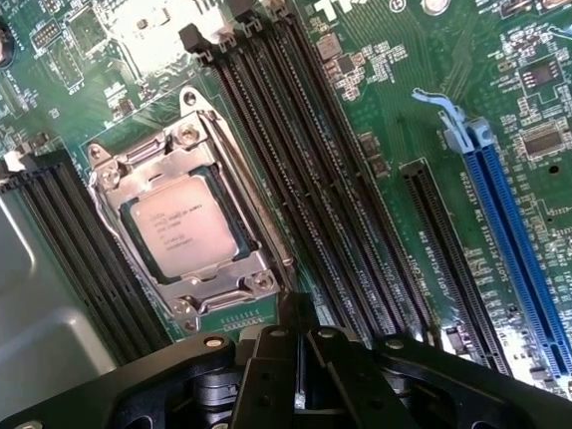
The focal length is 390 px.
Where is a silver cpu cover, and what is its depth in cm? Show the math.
Location: (176, 199)
Endpoints: (146, 139), (237, 303)
Size in pixels = √((237 - 146)² + (303 - 139)²) = 188 px
Physical size ≈ 8.1 cm
Distance = focal length × physical size / size in pixels = 390 × 8.1 / 188 = 16.8 cm
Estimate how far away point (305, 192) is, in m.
0.149
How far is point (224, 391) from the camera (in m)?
0.101
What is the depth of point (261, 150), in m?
0.150
